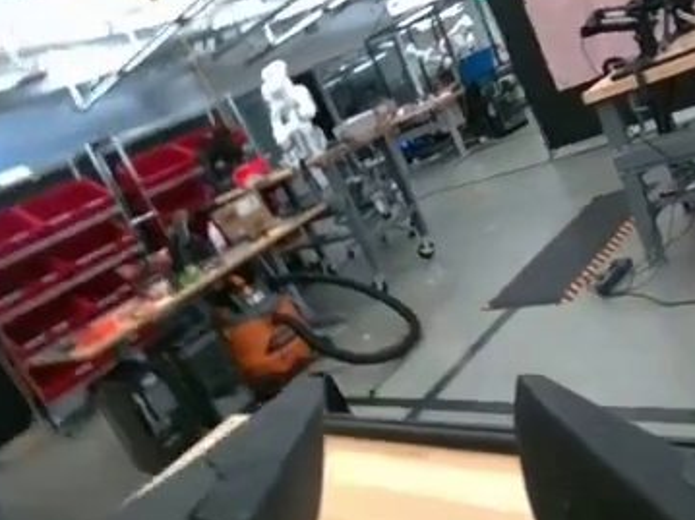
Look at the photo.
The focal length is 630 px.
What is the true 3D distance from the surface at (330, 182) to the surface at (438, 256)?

About 91 centimeters.

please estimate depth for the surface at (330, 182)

About 384 centimeters.

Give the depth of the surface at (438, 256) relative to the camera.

About 419 centimeters.

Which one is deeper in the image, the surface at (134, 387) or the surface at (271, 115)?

The surface at (271, 115).

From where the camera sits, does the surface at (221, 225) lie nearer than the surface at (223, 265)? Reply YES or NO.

NO.

